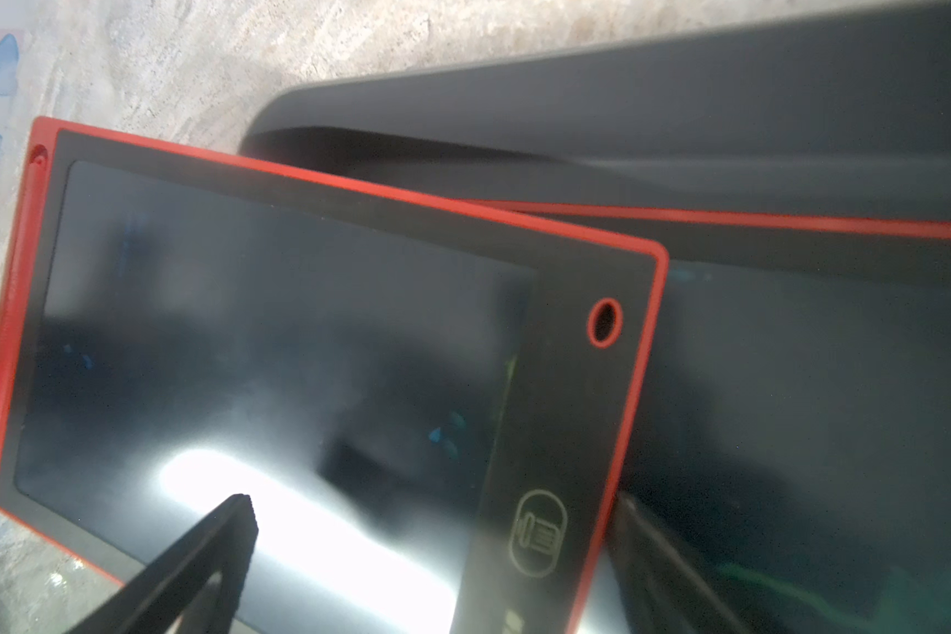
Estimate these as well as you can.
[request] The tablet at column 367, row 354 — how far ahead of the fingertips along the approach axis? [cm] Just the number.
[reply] 2.1
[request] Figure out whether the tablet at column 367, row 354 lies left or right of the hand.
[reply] left
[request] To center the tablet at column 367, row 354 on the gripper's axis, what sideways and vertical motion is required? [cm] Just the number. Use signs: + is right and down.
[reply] (-1.9, -3.2)
